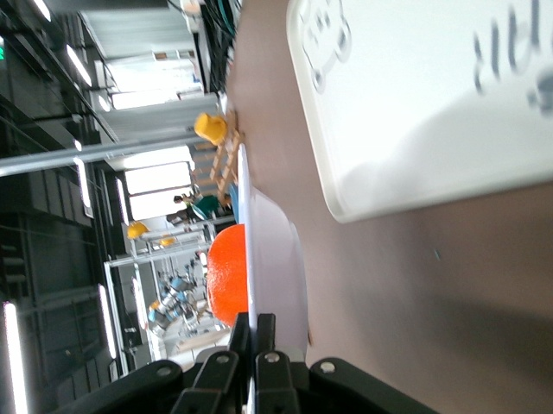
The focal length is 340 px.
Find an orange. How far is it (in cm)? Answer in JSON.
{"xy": [227, 284], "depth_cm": 20.3}
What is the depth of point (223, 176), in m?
1.098
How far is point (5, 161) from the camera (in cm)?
113.7
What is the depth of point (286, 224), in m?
0.199
